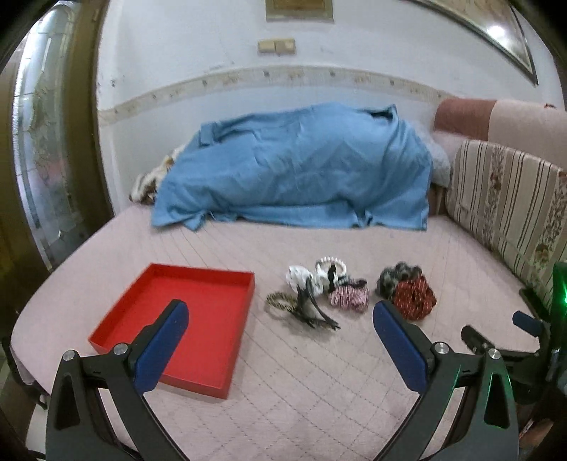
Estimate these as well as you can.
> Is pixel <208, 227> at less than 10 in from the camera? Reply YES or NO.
NO
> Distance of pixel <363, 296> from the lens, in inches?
Roughly 13.2 in
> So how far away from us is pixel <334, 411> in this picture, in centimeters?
Roughly 19.1 cm
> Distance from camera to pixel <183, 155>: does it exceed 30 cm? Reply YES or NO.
YES
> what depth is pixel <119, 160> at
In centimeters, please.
Roughly 96.8 cm
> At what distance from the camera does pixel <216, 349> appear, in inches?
Roughly 10.9 in
